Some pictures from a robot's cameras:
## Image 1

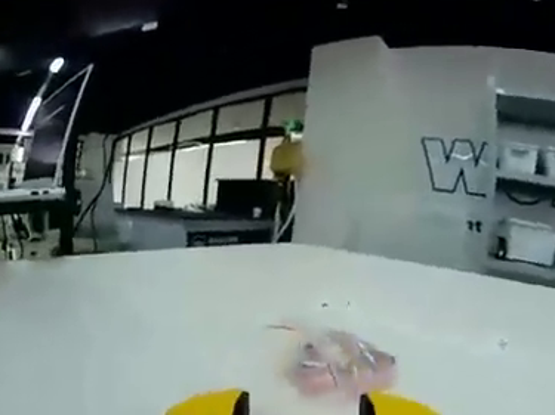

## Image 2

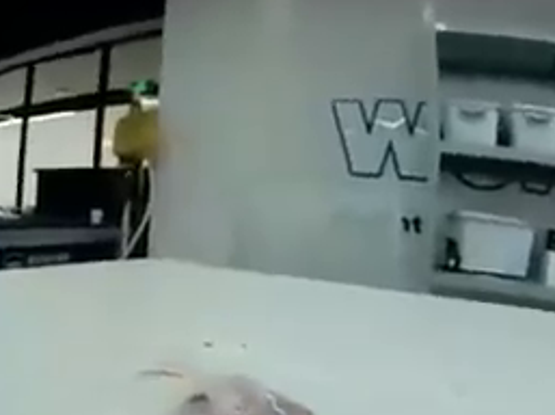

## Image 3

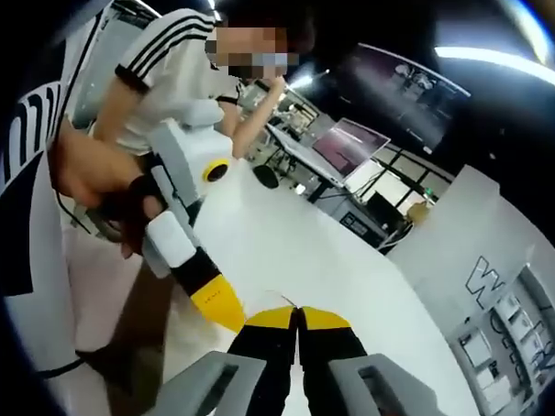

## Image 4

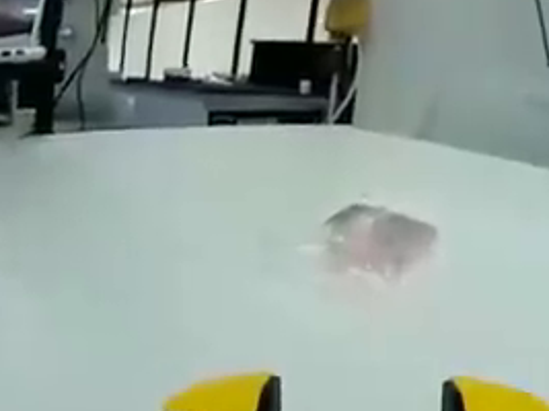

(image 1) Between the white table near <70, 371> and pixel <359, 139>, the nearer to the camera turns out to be the white table near <70, 371>.
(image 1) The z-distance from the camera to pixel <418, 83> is 8.1 feet.
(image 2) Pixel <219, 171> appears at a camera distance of 9.2 feet.
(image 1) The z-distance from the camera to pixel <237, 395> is 0.3 feet.
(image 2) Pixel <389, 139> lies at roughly 8.6 feet from the camera.
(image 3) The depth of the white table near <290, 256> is 1.1 feet.
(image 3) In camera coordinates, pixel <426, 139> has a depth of 1.5 feet.
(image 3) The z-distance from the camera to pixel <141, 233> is 0.4 feet.
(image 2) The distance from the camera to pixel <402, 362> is 1.4 feet.
